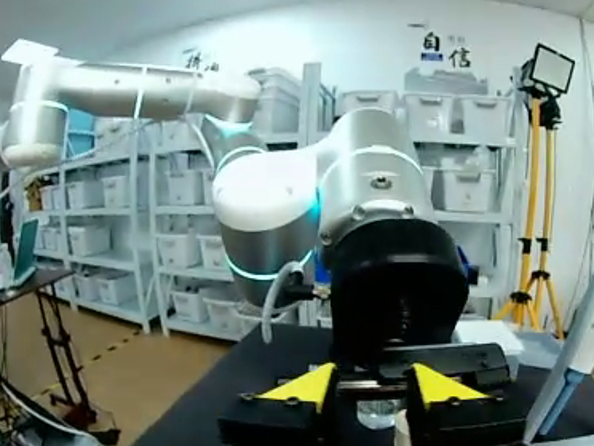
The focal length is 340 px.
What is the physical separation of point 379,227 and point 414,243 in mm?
20

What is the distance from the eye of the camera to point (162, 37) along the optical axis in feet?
9.26

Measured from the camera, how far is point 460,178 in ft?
5.12

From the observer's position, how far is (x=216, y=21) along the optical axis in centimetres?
261.5

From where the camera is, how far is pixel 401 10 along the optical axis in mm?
2107

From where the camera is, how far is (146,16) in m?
2.44

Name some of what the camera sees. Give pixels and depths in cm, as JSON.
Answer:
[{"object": "pipette", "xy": [586, 338], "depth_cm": 18.9}]

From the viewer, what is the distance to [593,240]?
1748 millimetres

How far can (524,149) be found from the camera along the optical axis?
1.45m

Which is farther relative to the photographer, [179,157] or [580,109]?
[179,157]

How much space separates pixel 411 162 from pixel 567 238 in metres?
2.40

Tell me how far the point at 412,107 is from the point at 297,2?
4.983 ft

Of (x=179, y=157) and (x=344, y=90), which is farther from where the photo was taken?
(x=179, y=157)

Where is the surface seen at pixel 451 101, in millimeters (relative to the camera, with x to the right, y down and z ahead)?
(809, -687, 1626)

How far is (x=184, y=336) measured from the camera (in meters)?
2.38

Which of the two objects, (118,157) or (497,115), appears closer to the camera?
(497,115)

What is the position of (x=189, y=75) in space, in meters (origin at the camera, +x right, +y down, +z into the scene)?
(-0.215, -0.272, 0.572)

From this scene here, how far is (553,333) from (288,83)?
2.59m
